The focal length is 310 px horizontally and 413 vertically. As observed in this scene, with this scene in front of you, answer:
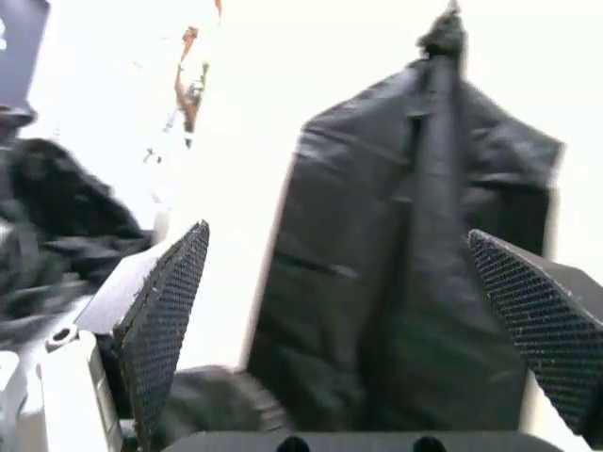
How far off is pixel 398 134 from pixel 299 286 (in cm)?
19.1

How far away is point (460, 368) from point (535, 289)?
0.825 feet

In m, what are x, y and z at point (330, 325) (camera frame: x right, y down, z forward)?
(0.042, 0.095, 0.399)

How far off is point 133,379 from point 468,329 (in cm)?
31.7

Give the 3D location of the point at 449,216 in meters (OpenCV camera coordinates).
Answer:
(0.167, -0.010, 0.336)

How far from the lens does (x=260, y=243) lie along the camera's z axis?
21.53 inches

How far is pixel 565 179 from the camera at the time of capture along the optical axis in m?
0.309

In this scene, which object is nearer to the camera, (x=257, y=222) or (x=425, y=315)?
(x=425, y=315)

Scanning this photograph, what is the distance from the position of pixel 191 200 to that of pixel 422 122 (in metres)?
0.523

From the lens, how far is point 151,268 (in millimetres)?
87

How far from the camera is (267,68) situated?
2.032 feet

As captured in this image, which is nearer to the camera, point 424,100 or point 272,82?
point 424,100

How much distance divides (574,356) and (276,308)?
1.138 feet

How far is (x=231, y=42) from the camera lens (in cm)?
71.3

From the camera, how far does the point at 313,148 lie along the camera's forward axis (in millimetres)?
399

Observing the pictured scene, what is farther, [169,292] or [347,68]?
[347,68]

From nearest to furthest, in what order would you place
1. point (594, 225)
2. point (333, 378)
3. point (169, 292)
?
1. point (169, 292)
2. point (594, 225)
3. point (333, 378)

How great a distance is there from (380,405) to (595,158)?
0.947ft

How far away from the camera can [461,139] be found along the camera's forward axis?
13.43 inches

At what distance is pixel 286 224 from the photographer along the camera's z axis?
0.397 metres

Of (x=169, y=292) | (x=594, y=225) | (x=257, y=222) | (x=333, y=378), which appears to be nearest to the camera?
(x=169, y=292)

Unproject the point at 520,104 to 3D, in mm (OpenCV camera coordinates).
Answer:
(251, -104, 342)

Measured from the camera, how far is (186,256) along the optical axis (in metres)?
0.100
